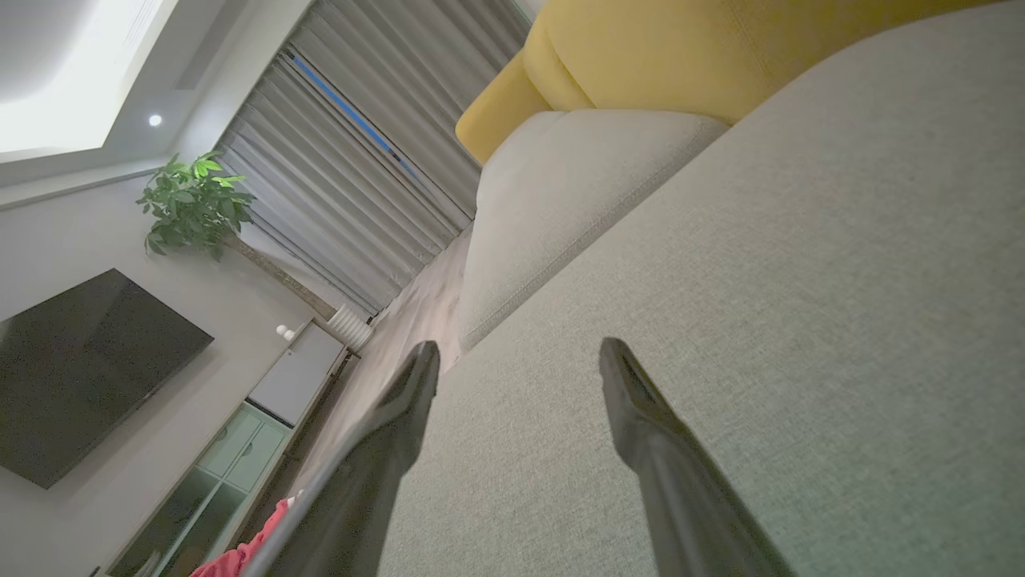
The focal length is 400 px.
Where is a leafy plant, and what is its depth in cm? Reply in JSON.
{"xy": [196, 205], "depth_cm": 284.1}
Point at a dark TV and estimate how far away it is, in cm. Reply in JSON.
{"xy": [79, 377], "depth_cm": 191.1}
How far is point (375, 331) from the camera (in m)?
3.507
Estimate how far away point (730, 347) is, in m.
0.208
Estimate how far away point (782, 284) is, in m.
0.212
